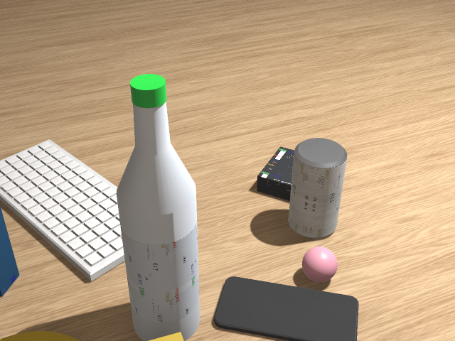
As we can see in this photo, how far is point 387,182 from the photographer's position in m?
0.890

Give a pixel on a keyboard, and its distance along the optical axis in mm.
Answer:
(65, 206), 812 mm

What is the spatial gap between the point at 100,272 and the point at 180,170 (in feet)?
0.807

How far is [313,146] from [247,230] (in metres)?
0.149

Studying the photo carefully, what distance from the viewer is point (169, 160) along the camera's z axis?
532mm

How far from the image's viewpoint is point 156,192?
0.531 meters

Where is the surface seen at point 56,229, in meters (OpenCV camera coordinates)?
(-0.224, 0.078, 0.773)

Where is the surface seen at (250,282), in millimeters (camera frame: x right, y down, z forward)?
(28, 135, 711)

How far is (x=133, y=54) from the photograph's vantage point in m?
1.257

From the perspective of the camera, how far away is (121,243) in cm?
75.3

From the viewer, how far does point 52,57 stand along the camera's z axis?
124.0cm

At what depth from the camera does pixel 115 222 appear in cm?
78.5

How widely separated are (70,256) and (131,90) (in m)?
0.321

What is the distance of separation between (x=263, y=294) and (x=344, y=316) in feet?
0.315

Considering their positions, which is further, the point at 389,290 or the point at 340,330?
the point at 389,290

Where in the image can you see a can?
[316,187]

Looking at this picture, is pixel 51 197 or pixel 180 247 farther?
pixel 51 197

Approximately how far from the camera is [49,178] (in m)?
0.864

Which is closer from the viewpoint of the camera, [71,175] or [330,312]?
[330,312]
